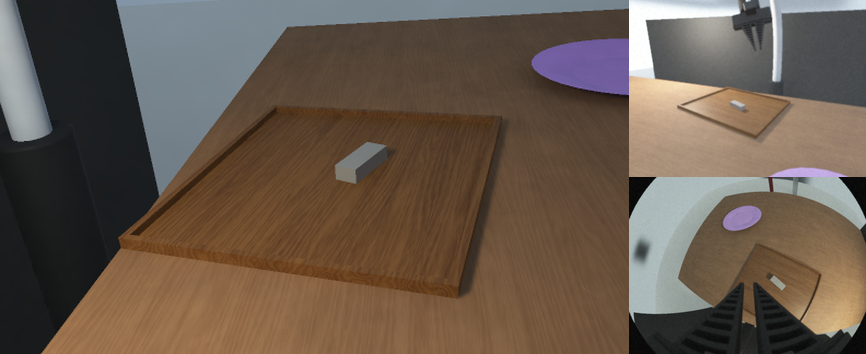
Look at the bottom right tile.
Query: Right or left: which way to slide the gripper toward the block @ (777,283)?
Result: Right.
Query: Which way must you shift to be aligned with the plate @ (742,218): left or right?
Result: Left.
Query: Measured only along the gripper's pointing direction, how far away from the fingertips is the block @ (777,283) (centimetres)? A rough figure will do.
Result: 14 cm.
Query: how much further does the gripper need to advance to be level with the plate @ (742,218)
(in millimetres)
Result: 386 mm.
